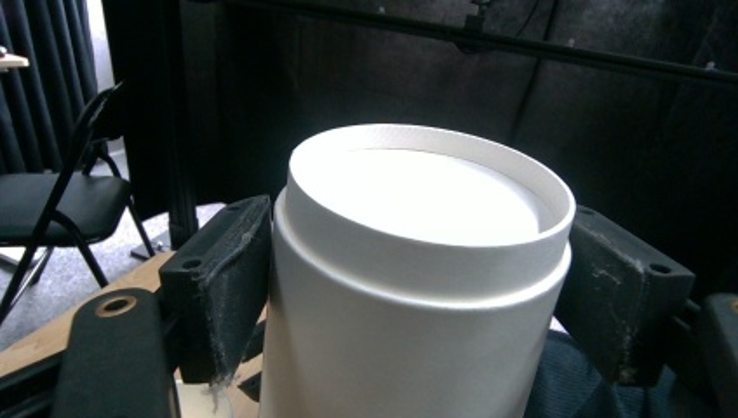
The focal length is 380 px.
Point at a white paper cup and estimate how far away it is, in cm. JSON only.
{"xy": [390, 187], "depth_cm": 8.8}
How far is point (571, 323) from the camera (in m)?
0.089
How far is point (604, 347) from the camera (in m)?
0.080
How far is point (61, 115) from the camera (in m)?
1.952
